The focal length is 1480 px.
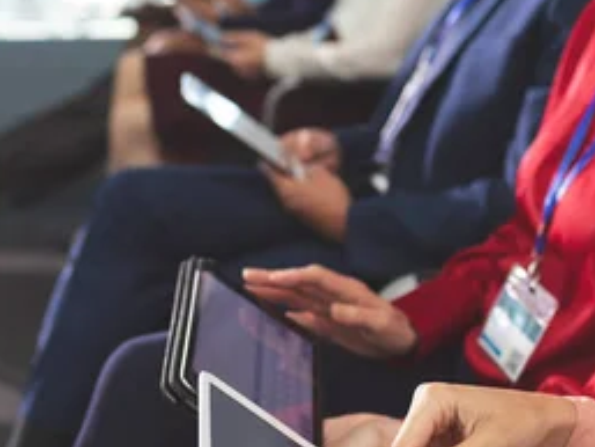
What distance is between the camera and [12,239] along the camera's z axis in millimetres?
4376

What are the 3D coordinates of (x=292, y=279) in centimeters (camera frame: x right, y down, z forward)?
(0, 6, 165)

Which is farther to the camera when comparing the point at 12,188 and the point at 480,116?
the point at 12,188

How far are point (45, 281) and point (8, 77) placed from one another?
2.96m

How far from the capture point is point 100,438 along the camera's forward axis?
147 cm

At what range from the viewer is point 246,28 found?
3.99m

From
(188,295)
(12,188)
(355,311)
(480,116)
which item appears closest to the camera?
(188,295)

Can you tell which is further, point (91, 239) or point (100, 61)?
point (100, 61)

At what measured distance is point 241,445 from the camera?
1.03 m

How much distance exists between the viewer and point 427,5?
10.5 feet

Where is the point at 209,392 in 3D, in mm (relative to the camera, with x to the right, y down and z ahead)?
(-61, 118, 1046)

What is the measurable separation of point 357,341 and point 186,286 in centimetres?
44

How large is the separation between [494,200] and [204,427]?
3.35ft

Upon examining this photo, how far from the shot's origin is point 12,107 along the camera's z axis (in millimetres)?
6271

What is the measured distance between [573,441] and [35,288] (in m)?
2.89

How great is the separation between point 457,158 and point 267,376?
871 mm

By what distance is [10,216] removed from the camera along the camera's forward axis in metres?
4.60

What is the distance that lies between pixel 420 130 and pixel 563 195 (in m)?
0.71

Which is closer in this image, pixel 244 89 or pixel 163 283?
pixel 163 283

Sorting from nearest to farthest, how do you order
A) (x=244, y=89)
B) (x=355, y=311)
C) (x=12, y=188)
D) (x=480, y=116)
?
(x=355, y=311) → (x=480, y=116) → (x=244, y=89) → (x=12, y=188)

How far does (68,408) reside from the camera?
78.1 inches

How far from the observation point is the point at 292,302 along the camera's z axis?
170 cm

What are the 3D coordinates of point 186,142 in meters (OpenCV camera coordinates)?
(-0.25, -0.19, 3.42)
